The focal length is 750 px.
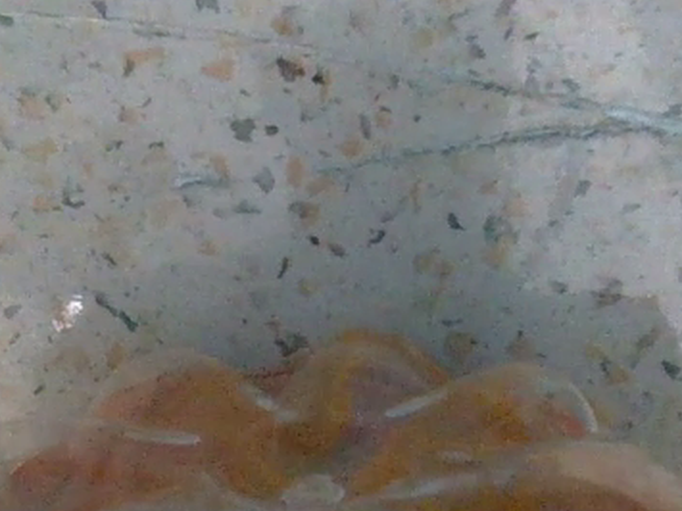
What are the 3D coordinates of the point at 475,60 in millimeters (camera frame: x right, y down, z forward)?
(14, -21, 81)

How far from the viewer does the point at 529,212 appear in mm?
84

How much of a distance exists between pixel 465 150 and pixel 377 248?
0.57 inches

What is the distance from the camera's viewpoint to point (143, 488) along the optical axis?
0.224ft

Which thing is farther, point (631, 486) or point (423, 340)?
point (423, 340)

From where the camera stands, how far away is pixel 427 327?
8.7 cm

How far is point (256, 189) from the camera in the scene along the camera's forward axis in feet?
0.278

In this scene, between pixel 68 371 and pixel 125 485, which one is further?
pixel 68 371

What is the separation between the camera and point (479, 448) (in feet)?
0.232

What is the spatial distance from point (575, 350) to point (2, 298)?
68 mm

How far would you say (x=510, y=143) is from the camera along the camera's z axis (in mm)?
83

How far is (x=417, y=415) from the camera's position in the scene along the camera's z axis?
0.075 meters

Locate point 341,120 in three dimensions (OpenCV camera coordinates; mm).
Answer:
(0, -15, 83)

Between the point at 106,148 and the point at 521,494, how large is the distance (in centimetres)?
5.7

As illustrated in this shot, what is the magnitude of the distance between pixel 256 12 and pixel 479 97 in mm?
25

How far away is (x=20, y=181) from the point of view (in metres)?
0.086

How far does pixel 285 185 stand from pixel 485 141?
0.022m

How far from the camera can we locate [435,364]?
0.087 metres

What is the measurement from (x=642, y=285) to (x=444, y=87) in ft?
0.103

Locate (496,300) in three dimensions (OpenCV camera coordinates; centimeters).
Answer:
(1.8, 0.5, 8.6)
